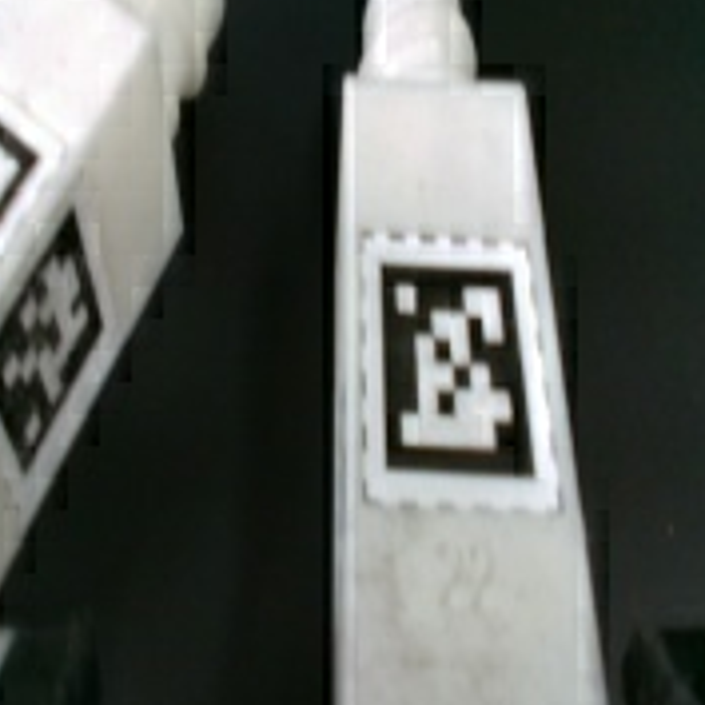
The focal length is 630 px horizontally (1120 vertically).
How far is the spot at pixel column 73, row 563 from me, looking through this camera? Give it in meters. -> 0.106 m
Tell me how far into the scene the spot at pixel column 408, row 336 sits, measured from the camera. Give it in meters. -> 0.090 m
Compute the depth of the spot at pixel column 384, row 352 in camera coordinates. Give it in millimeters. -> 89 mm
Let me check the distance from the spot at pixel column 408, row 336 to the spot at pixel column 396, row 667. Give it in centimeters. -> 2.7 cm
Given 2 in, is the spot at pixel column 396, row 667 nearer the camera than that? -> Nope
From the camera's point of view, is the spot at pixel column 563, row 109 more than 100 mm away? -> Yep
